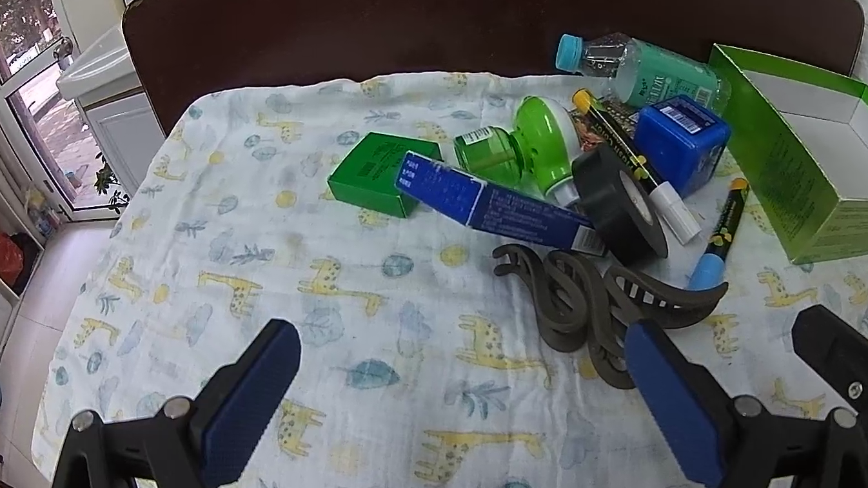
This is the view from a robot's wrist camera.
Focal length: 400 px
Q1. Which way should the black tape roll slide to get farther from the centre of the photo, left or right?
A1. right

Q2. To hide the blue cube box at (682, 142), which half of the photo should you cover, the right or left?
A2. right

